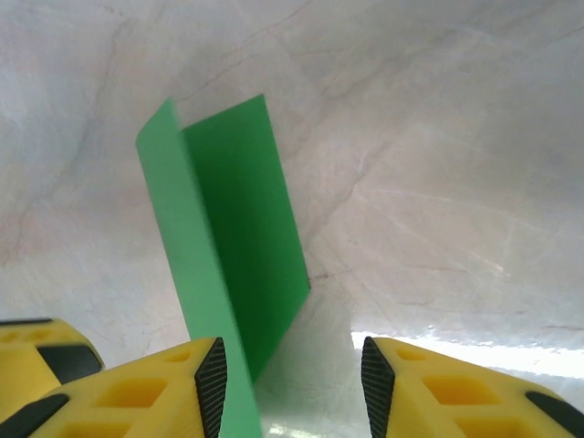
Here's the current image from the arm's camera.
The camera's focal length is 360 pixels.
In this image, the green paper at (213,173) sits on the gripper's left.
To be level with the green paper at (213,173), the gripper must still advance 11.3 cm.
